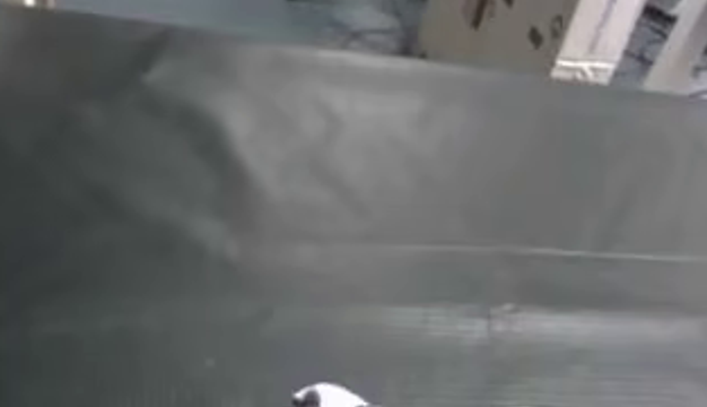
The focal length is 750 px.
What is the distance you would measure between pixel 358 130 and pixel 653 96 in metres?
0.20

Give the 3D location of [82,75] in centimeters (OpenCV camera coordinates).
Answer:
(-13.0, -6.1, 35.3)

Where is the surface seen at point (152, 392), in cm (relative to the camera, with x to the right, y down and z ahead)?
(-6.5, 6.1, 23.2)

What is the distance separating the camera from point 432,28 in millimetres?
1860

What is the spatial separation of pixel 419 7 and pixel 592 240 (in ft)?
7.23

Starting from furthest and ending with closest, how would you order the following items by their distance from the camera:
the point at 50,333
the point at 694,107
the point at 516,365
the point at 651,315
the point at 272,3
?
the point at 272,3
the point at 694,107
the point at 651,315
the point at 516,365
the point at 50,333

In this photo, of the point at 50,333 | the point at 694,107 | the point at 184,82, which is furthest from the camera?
the point at 694,107

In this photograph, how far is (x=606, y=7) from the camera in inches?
47.02

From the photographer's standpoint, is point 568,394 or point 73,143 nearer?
point 568,394

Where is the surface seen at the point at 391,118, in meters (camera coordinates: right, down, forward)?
(0.019, -0.042, 0.378)

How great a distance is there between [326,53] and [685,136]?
20.5 cm

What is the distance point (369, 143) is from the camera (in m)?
0.36

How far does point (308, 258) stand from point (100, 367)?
9.2cm

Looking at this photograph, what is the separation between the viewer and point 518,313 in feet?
0.96

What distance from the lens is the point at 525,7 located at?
1.37 meters

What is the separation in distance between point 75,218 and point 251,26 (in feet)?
6.37

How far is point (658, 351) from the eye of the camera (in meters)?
0.29

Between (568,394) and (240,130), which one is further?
(240,130)

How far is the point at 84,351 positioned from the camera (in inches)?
9.36

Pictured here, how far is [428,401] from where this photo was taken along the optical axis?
0.825ft

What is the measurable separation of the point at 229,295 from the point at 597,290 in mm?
154

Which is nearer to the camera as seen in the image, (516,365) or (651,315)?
(516,365)

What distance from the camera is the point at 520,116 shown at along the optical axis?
405 millimetres
